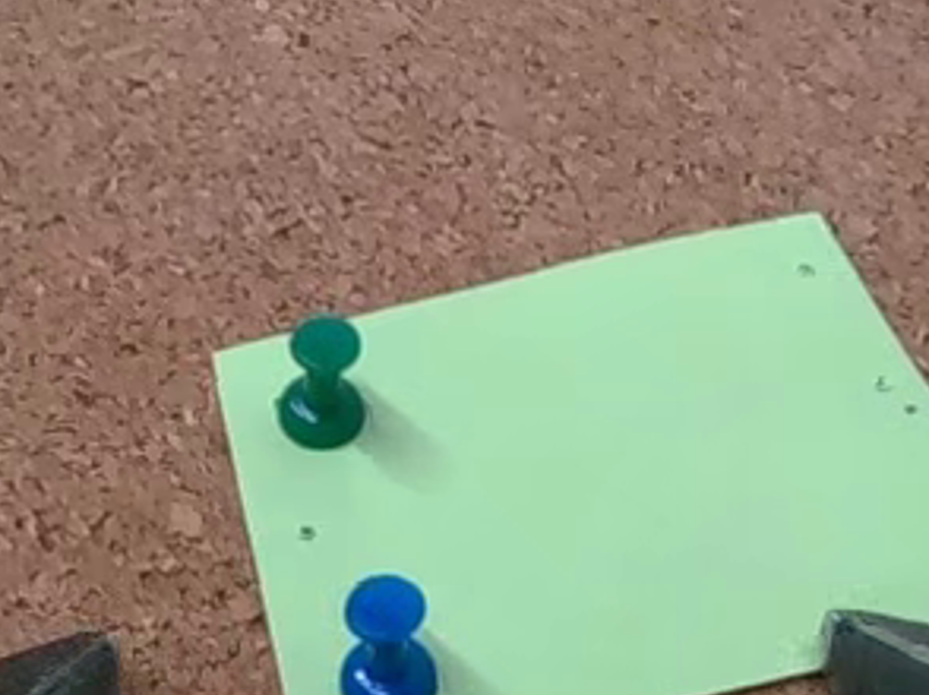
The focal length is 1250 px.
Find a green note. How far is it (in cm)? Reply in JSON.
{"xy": [643, 456], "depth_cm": 12.3}
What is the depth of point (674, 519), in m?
0.119
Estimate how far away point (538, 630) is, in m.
0.112
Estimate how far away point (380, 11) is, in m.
0.162
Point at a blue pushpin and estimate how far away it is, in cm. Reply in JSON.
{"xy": [390, 674], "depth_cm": 10.6}
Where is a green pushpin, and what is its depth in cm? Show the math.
Position in the image: (320, 409)
Edges: (322, 317), (322, 447)
Apparent size = 447 - 317 = 130 px
Physical size ≈ 1.3 cm
Distance from the camera = focal length · physical size / apparent size = 1250 · 1.3 / 130 = 12.5 cm
